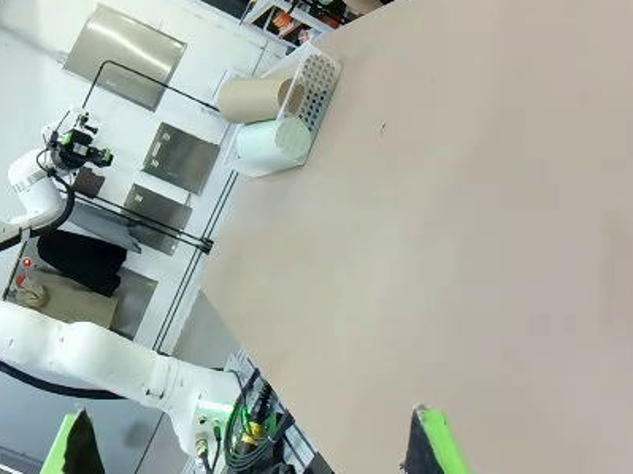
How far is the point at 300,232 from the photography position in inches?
32.89

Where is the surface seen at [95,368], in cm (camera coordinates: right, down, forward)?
(-39.1, 23.6, 96.2)

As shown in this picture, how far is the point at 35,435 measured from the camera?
3816 mm

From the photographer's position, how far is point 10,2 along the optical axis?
3.718 meters

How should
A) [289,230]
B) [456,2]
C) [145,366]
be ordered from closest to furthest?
[456,2] → [289,230] → [145,366]

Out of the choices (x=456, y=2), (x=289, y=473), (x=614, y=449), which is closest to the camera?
(x=614, y=449)

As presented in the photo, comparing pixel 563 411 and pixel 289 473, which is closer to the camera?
pixel 563 411

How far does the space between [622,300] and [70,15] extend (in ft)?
14.618

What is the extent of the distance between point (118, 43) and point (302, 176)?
12.098 feet

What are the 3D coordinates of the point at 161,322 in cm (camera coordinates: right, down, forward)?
(-120.2, 66.7, 434.5)

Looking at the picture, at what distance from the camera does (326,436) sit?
55.6 cm

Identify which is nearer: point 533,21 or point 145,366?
point 533,21

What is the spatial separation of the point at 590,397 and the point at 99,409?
425.8 centimetres

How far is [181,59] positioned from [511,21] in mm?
4024

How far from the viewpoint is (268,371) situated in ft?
2.420

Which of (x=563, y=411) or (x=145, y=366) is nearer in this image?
(x=563, y=411)

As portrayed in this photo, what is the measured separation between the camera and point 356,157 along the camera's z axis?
0.768 meters

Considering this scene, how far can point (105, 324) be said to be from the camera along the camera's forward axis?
13.097ft

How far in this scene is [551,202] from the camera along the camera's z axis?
41.6 cm

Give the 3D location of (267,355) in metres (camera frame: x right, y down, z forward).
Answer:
(-0.065, 0.160, 0.763)

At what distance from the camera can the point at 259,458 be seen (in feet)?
2.942

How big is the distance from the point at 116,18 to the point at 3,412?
123.11 inches

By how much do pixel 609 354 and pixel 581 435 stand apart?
0.051 metres
